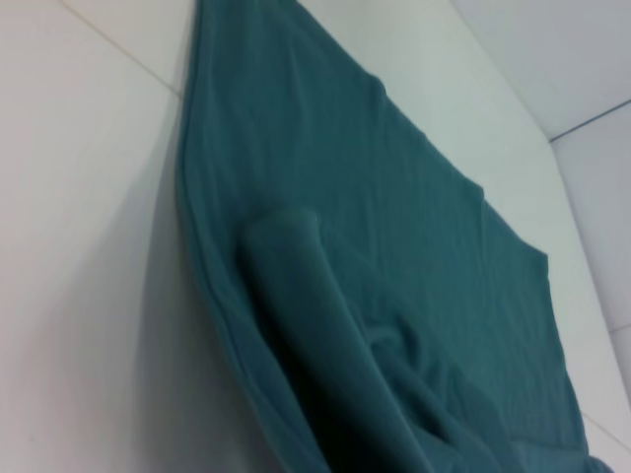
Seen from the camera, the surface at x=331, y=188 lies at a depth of 389mm.
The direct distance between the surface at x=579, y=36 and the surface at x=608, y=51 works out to 59mm.
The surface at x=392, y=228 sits 437mm from the camera.
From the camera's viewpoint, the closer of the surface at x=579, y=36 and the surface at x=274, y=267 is the surface at x=274, y=267.
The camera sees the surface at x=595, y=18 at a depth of 891mm.
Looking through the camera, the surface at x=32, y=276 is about 205mm away.
